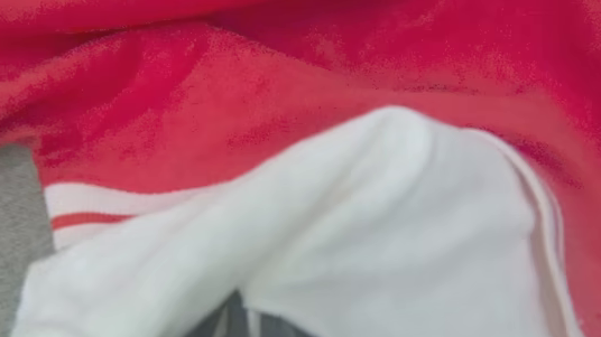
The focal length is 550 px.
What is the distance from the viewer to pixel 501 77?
16.5 cm

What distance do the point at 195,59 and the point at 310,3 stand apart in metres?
0.04

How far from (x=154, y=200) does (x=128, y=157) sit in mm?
15

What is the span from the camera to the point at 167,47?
0.477ft

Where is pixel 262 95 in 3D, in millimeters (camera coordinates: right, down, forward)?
(-10, -19, 145)

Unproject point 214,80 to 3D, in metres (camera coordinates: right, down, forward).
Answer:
(-0.023, -0.023, 0.147)

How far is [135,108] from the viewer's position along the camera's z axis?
14.3 cm

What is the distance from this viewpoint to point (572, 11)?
16.2 cm

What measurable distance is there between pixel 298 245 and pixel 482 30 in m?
0.11

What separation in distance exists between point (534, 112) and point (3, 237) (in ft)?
0.48

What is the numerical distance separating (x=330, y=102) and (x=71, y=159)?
68 millimetres

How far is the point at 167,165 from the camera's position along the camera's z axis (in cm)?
13.6

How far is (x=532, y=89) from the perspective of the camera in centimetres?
16.3

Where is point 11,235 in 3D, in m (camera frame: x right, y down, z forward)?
(-0.076, 0.018, 0.139)

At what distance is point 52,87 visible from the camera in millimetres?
130

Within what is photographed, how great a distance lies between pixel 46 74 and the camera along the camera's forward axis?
129 mm

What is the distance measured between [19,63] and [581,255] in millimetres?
148

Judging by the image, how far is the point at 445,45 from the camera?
6.63 inches
